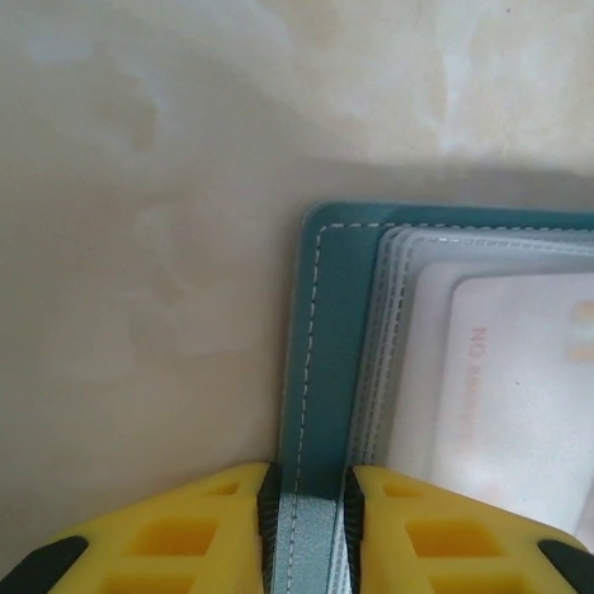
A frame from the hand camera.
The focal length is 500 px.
Compared with the jaws, is the white credit card located at (546, 378) on the left or the right?
Answer:
right
